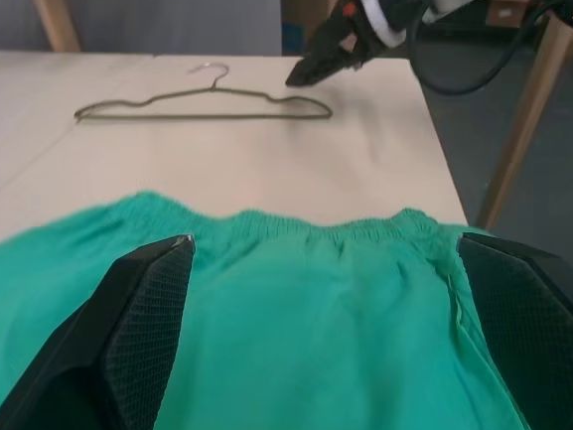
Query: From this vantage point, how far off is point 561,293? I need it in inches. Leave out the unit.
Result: 2.6
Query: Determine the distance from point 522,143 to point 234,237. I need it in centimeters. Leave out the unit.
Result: 64.2
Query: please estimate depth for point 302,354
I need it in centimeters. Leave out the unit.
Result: 17.4
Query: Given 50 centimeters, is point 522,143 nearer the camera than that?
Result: no
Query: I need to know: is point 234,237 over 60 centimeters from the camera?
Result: no
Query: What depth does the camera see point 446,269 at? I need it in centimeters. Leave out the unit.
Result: 21.4
